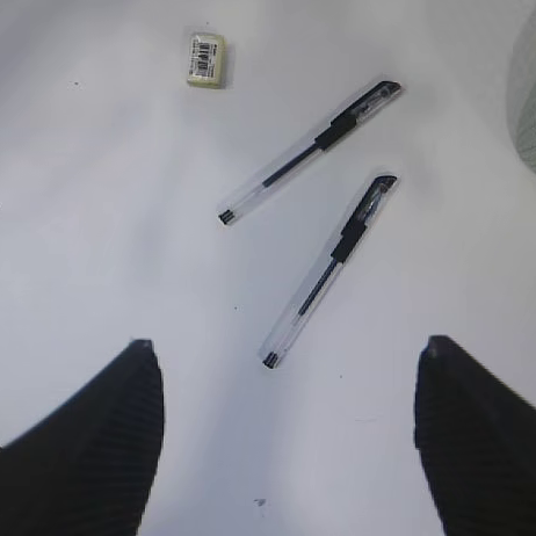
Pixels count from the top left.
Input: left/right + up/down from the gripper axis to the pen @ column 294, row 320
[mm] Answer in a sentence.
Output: It's 8 millimeters right and 134 millimeters down in the gripper's frame.
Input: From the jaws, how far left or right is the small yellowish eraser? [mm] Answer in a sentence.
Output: That's 48 millimeters left.
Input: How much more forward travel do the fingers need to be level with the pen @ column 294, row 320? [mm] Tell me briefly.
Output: Roughly 220 millimeters ahead of the tips.
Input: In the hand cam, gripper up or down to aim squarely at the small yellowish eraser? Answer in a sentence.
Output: Go up to aim at the small yellowish eraser.
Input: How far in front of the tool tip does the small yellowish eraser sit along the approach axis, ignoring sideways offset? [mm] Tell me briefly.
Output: Something like 302 millimeters.
